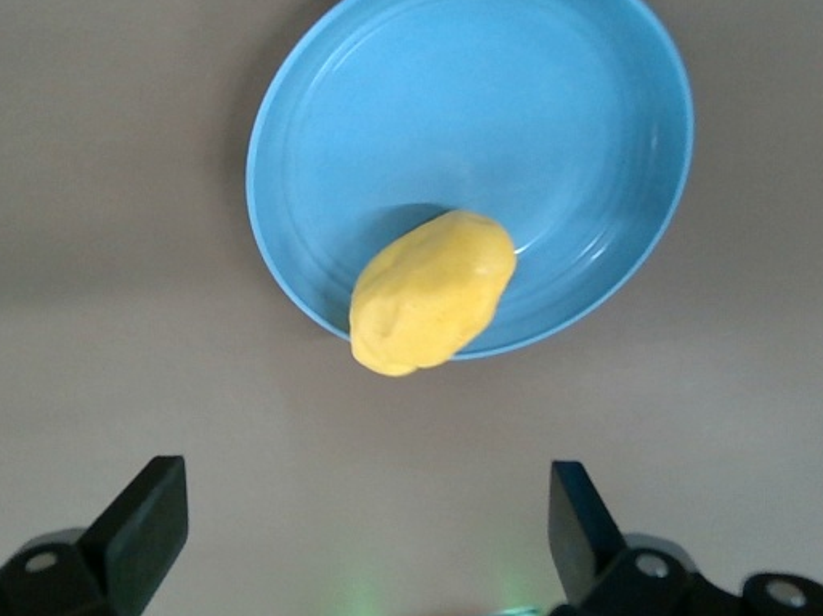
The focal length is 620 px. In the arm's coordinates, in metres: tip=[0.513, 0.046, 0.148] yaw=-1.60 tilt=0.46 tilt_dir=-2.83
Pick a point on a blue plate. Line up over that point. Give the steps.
Blue plate: at (498, 82)
Going straight down, the gripper lands at: (336, 212)
Error right in the picture ~ 0.073 m
Error up in the picture ~ 0.057 m
Picture right, in the arm's axes = (cos(yaw), sin(yaw)) = (cos(-1.60), sin(-1.60)) = (-0.029, -1.000)
Picture up, in the arm's axes = (-sin(yaw), cos(yaw)) = (1.000, -0.029)
Move = error right * picture right + error up * picture up = 0.073 * (-0.029, -1.000) + 0.057 * (1.000, -0.029) = (0.055, -0.075) m
Goal = tip + move = (0.513, 0.046) + (0.055, -0.075) = (0.568, -0.029) m
Length of the move = sqrt(0.055**2 + (-0.075)**2) = 0.093 m
Lined up before moving (within 0.02 m)? 0.093 >= 0.02, so no
